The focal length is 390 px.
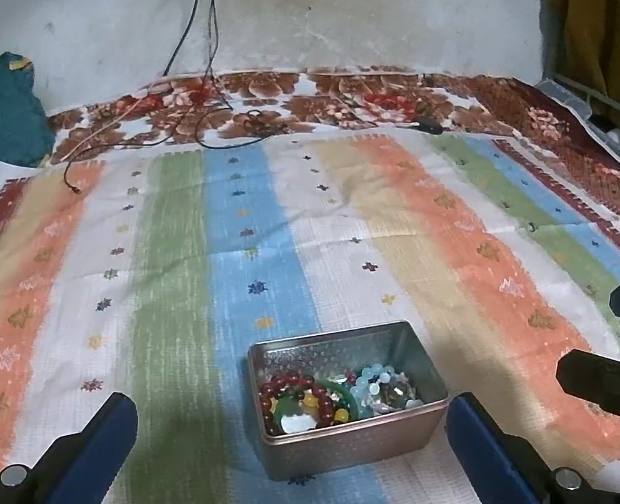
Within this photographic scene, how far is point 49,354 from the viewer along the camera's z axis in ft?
1.130

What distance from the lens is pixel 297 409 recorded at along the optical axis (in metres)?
0.318

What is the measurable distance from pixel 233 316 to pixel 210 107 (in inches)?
28.97

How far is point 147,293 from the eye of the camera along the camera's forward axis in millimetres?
430

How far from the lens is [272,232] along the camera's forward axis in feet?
1.769

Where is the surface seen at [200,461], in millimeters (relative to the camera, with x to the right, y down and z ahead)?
(-88, 169, 269)

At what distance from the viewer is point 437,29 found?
1.068 meters

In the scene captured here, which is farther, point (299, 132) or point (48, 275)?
point (299, 132)

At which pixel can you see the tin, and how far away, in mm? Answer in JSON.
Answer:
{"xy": [350, 444], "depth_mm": 251}

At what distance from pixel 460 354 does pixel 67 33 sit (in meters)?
1.231

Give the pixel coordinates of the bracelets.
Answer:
[294,398]

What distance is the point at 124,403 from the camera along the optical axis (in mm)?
97

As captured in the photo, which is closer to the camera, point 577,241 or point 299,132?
point 577,241

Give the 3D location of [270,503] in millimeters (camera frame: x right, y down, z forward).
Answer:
(-28, 188, 244)

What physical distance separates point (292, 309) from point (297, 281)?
46mm

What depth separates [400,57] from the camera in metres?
1.108

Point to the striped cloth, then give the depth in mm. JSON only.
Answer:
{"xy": [184, 267], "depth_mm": 473}

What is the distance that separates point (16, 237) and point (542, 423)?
80.2cm

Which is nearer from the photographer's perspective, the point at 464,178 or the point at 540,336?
the point at 540,336

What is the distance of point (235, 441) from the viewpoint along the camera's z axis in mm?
289
